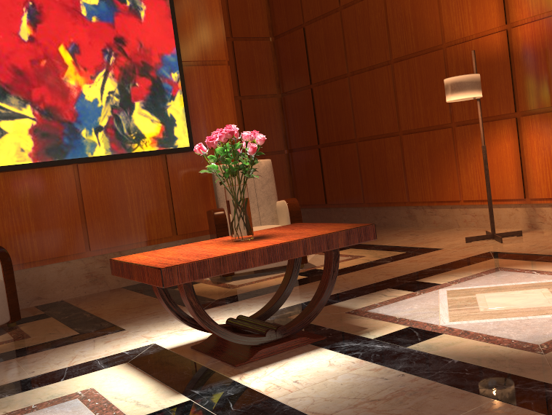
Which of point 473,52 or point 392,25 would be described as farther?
point 392,25

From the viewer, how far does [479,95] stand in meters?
5.30

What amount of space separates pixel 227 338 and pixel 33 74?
3363 mm

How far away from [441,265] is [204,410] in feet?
8.99

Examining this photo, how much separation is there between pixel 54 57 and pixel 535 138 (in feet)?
13.8

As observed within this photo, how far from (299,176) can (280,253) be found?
6.12 metres

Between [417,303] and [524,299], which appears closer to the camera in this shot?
[524,299]

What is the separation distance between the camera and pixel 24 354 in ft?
12.5

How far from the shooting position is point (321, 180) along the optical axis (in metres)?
8.63

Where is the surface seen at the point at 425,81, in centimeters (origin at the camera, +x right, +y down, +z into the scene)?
(158, -132, 673)

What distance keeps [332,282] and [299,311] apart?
26.1 inches

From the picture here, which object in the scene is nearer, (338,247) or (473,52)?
(338,247)

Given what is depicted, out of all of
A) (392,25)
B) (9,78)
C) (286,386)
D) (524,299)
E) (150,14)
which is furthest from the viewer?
(392,25)

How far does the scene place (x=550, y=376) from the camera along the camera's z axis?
233 centimetres

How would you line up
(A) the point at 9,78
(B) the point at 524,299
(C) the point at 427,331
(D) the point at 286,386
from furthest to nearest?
(A) the point at 9,78, (B) the point at 524,299, (C) the point at 427,331, (D) the point at 286,386

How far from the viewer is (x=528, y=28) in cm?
558

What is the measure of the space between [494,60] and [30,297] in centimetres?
460

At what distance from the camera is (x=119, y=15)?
5.70 metres

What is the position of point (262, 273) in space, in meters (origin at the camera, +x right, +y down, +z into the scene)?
(-0.12, 0.56, 5.51)

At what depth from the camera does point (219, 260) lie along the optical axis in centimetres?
284

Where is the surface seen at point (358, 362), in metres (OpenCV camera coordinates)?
(0.36, 0.68, 2.80)

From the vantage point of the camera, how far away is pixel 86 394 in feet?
9.50

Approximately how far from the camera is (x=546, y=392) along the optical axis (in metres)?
2.20
